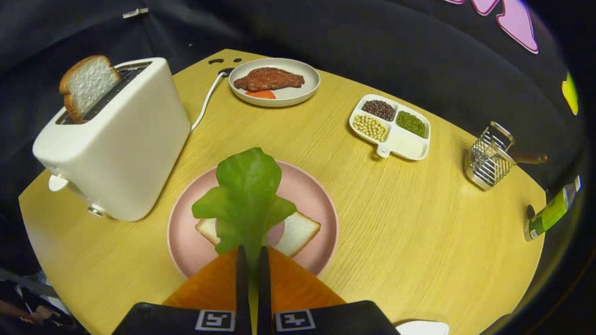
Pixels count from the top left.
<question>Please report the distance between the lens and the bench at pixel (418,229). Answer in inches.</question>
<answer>11.1</answer>
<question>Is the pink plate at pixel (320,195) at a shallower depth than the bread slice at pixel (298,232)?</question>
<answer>no</answer>
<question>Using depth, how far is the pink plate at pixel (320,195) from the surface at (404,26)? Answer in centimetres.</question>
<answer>45.3</answer>
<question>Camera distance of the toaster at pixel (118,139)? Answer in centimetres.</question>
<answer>17.7</answer>
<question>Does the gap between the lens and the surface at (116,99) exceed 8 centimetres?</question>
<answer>yes</answer>
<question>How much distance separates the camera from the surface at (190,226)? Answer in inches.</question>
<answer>9.3</answer>
